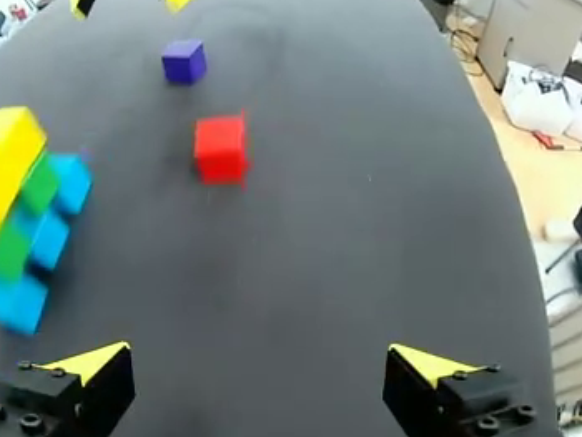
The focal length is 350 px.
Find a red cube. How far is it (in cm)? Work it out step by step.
Location: (220, 157)
Edge pixels: (218, 116), (222, 183)
Size in the image = √((222 - 218)² + (183 - 116)²) = 67 px
True size ≈ 4.5 cm
Depth = focal length × true size / size in the image = 350 × 4.5 / 67 = 23.5 cm
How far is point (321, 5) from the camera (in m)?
0.390
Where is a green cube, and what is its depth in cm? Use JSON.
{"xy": [44, 181], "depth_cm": 18.6}
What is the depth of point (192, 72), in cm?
28.8
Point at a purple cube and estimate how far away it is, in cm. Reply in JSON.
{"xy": [183, 57], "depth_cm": 27.6}
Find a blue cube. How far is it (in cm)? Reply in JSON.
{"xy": [14, 304], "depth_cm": 16.2}
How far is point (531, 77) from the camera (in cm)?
125.4
